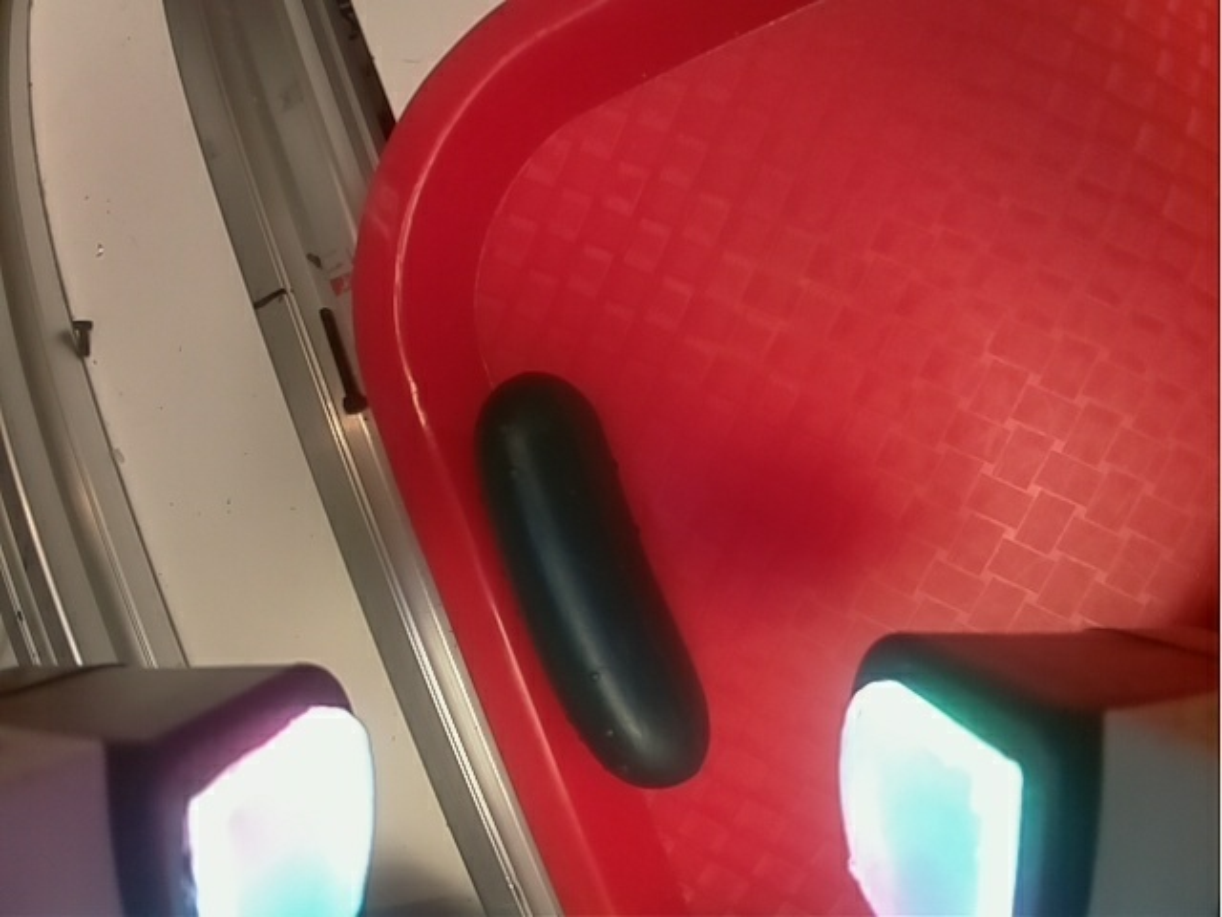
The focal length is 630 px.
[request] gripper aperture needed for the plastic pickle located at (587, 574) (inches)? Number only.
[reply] 0.9
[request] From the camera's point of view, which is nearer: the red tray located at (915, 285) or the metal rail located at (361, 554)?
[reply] red tray
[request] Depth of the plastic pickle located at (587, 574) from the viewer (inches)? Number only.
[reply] 3.9
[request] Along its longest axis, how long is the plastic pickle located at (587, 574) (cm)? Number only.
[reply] 7.1
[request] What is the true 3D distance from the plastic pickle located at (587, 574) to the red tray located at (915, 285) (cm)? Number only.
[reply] 7.4
